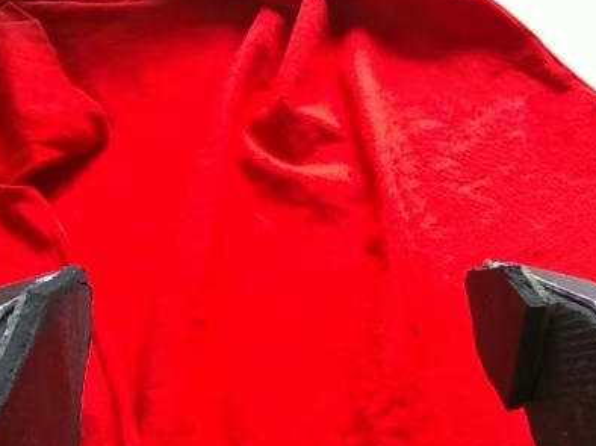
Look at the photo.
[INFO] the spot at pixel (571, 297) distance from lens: 0.08 m.
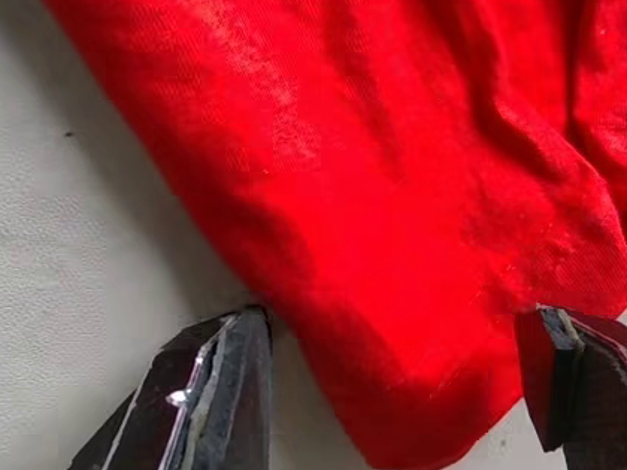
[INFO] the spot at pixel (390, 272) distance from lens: 0.10 m.
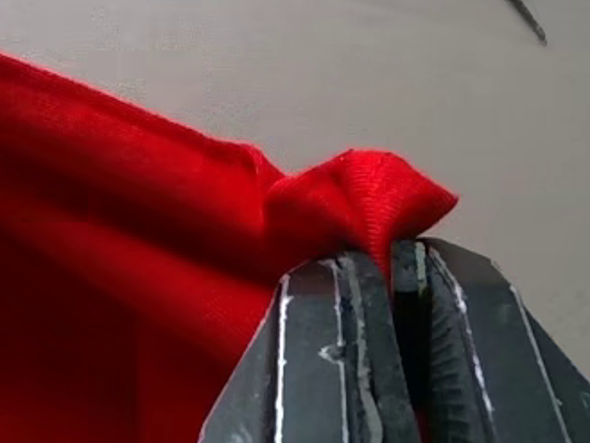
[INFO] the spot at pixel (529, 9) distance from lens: 0.18 m.
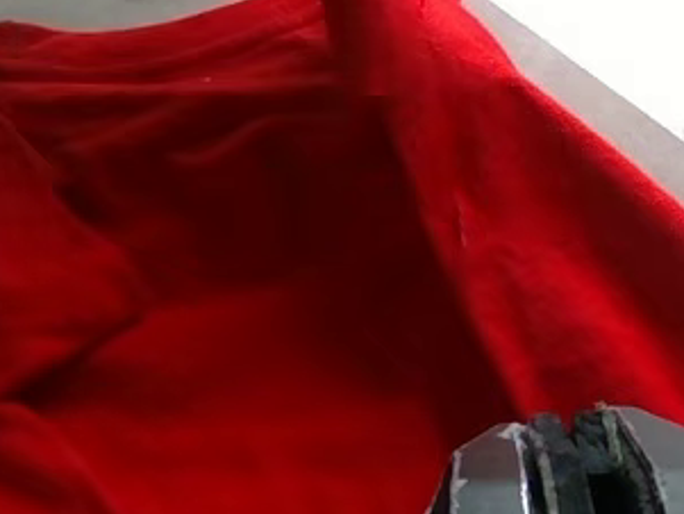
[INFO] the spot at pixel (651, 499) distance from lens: 0.07 m.
